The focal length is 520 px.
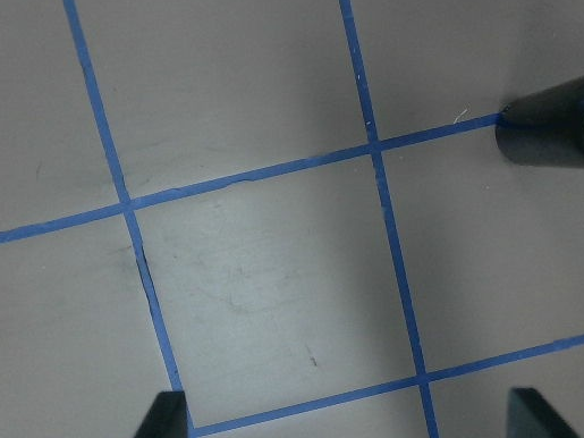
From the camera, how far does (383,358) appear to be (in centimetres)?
52.8

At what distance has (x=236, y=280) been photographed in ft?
1.682

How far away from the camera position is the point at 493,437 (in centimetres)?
54.3

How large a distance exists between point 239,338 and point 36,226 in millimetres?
220

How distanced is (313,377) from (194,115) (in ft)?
0.925

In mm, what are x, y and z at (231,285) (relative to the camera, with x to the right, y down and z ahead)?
(-58, 65, 513)

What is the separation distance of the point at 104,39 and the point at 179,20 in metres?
0.070

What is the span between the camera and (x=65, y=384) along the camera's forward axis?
0.525 metres

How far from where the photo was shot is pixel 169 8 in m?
0.473

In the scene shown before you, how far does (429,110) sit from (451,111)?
0.071ft

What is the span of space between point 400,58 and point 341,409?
1.148 feet

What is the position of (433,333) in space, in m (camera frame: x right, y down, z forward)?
(0.142, 0.114, 0.525)

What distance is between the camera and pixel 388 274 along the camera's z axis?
51.5cm

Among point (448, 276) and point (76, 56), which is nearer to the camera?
point (76, 56)

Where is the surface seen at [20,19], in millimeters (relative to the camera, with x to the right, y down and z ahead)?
(-243, -179, 472)

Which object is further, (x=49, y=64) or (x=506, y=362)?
(x=506, y=362)

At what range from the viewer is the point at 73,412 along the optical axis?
1.736 ft

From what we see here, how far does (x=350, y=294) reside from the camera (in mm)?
517

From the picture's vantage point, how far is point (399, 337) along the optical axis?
0.525 metres

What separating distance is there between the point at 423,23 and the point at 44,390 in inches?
20.01
